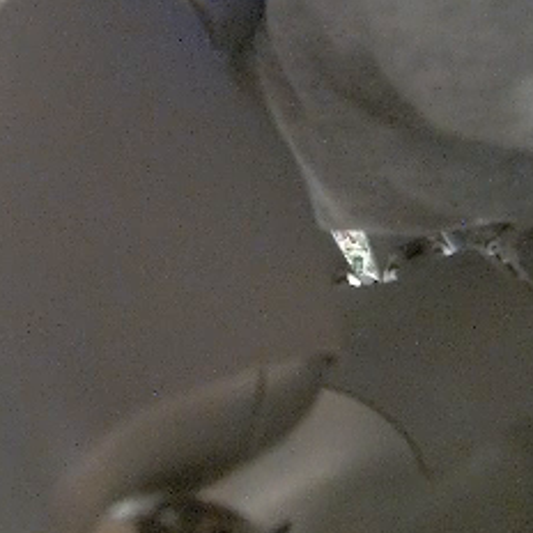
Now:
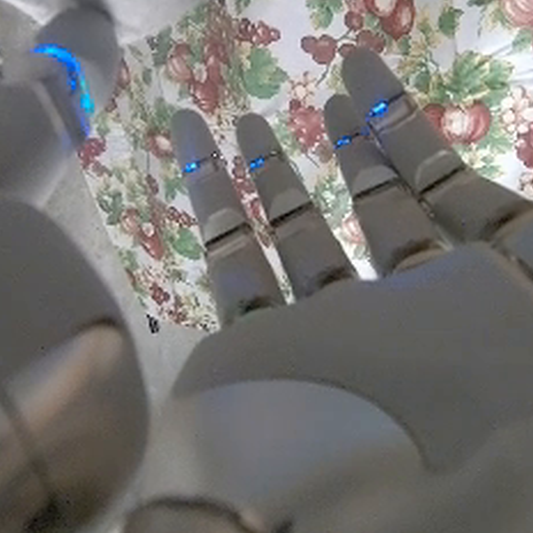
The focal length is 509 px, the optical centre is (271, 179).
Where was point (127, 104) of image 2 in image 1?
hidden
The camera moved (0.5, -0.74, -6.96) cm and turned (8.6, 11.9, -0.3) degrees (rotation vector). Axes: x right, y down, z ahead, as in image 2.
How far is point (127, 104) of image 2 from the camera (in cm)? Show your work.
Same point in image 1: hidden, so can't triangulate
Depth by eye ≈ 95.8 cm
